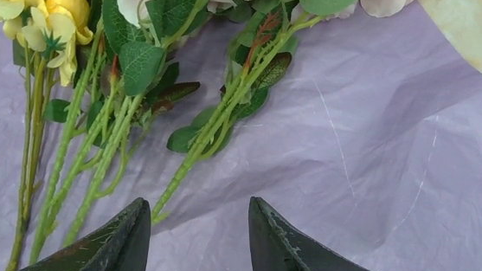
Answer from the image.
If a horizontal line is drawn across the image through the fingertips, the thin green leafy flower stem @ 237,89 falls above it.
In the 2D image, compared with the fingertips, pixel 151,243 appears lower.
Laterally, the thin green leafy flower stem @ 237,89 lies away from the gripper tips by 23 mm to the right.
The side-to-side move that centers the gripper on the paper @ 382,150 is 118 mm to the right.
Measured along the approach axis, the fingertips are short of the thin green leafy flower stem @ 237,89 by 113 mm.
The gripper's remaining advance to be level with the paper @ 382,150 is 78 mm.
